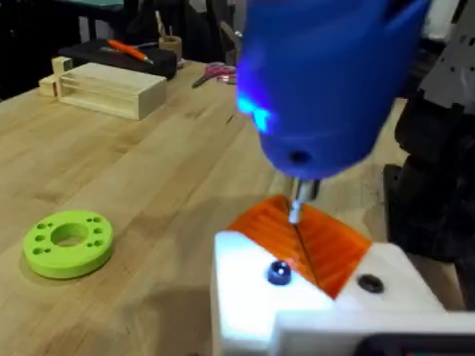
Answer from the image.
Prompt: What depth does the camera see the round green disc located at 67,241 at in mm?
Response: Approximately 388 millimeters.

Prompt: Guess how far the pale wooden box located at 114,90 is from the lens. I need it in mm.
Response: Depth: 672 millimeters.

Prompt: I need the width of the round green disc located at 67,241. I need it in mm.
Response: roughly 86 millimeters

Prompt: Please tell me how long the pale wooden box located at 114,90 is. I need it in mm.
Response: Probably 213 millimeters.

